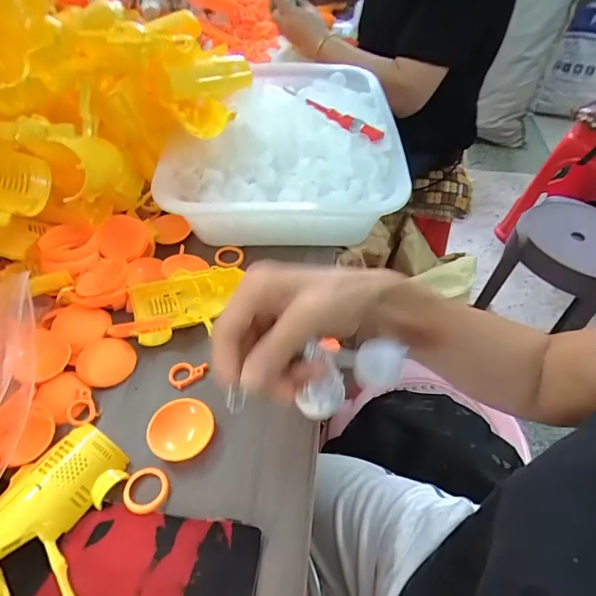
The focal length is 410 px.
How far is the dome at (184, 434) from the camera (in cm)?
36.7
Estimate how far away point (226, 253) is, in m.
0.521
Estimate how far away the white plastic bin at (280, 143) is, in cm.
58.4
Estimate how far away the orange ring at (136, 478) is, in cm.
34.2
